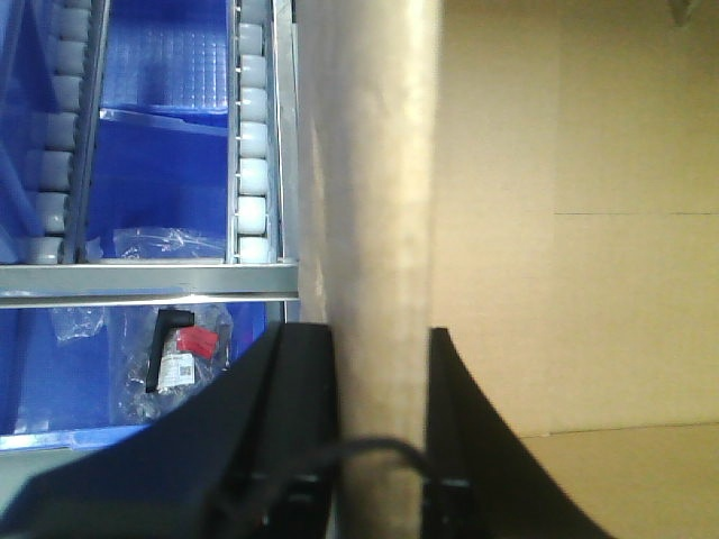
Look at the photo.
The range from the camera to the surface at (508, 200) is thirty-two centimetres.
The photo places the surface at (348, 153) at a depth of eight centimetres.
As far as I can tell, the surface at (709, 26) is thirty-three centimetres from the camera.
